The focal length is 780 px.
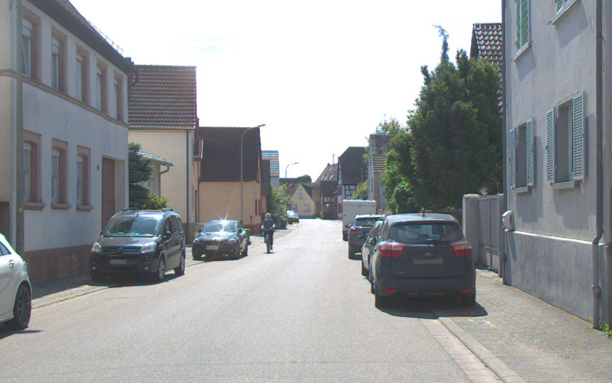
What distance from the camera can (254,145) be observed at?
228 ft

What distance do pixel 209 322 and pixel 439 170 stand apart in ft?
52.9

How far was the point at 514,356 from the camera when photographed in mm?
8594

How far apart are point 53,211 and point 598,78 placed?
47.3ft

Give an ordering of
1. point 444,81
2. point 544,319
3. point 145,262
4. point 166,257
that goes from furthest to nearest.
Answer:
point 444,81
point 166,257
point 145,262
point 544,319

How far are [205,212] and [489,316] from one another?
5596 cm

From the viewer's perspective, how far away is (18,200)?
1793 cm

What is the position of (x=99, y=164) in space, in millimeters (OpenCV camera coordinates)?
(-6272, -773, 24163)

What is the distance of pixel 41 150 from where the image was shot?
19.7 metres

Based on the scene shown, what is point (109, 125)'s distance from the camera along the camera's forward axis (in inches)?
997

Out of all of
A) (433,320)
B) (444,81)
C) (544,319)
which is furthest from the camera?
(444,81)

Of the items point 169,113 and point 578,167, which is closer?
point 578,167

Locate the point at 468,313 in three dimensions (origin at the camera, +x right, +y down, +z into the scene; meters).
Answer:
(2.67, 1.91, 12.68)

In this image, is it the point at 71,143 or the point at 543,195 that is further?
the point at 71,143

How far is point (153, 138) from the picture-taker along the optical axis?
47324 mm

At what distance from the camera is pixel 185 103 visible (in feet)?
161

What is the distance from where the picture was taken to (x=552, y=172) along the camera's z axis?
42.5 feet

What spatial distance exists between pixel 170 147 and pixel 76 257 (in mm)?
25955

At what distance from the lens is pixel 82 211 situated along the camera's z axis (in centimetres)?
2263

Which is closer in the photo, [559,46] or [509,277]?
[559,46]

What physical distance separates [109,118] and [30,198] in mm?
6301

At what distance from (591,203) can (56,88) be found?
1534cm

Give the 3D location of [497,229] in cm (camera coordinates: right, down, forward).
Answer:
(499, 95, 2005)
